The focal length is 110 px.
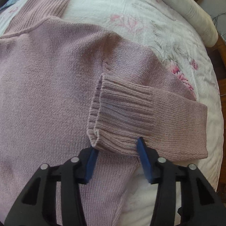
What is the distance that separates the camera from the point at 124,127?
113 mm

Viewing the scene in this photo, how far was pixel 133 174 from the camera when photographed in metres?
0.123

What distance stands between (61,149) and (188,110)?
0.198m

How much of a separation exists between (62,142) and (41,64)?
3.88 inches

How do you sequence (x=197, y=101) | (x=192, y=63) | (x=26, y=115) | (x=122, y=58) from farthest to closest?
(x=192, y=63), (x=197, y=101), (x=122, y=58), (x=26, y=115)

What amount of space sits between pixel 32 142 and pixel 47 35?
0.454ft

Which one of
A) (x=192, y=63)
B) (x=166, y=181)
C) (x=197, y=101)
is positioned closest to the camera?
(x=166, y=181)

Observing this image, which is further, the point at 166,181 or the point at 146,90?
the point at 146,90

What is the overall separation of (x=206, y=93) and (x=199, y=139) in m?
0.208

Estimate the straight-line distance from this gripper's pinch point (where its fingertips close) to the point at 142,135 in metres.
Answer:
0.031

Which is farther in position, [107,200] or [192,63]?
[192,63]

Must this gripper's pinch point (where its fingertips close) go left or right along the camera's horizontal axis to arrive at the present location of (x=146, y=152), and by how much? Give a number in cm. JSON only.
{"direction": "right", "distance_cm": 2.3}

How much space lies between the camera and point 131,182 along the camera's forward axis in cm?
12.1

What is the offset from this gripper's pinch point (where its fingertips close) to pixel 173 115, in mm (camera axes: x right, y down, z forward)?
(82, -32, 8)

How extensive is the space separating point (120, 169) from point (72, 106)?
0.092 metres

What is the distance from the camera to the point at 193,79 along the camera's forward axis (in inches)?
8.25

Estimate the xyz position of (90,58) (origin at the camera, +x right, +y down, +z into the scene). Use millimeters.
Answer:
(-27, -64, 113)

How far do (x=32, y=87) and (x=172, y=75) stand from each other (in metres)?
0.204

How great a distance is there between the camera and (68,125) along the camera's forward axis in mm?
108

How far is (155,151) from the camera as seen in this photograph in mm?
87

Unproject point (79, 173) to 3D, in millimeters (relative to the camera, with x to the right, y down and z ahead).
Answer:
(-25, 44, 66)

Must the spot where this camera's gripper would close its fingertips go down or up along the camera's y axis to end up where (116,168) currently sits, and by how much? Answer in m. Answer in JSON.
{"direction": "down", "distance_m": 0.029}

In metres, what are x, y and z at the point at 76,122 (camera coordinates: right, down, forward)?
(-0.039, 0.010, 0.111)

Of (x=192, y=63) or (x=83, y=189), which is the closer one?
(x=83, y=189)

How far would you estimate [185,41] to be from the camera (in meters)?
0.253

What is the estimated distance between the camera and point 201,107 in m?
0.163

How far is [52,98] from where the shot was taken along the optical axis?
10.5cm
